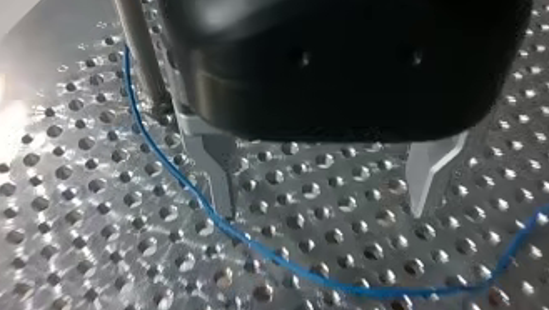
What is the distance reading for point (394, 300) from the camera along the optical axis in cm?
22.8

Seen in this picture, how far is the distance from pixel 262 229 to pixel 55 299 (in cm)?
9.9

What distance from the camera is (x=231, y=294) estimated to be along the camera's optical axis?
23.0 cm

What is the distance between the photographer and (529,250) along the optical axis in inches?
9.46

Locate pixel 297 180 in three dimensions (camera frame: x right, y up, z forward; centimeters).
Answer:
(1.2, -1.3, 26.2)

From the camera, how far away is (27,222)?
251 millimetres

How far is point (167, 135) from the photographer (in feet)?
0.915

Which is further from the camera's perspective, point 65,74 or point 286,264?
point 65,74

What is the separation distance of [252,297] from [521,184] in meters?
0.150

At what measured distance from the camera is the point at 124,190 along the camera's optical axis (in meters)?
0.260

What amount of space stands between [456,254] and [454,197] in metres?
0.031

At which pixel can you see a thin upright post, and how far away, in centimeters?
(130, 42), 24.8 centimeters

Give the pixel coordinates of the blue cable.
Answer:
(327, 282)

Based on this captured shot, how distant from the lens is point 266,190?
10.19 inches

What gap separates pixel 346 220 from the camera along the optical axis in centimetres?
24.9

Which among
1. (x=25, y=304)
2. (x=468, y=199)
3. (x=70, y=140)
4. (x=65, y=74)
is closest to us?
(x=25, y=304)

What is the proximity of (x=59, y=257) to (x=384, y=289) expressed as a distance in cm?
15.4

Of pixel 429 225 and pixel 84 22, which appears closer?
pixel 429 225

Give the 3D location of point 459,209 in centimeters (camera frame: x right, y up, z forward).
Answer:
(9.3, -2.7, 25.3)
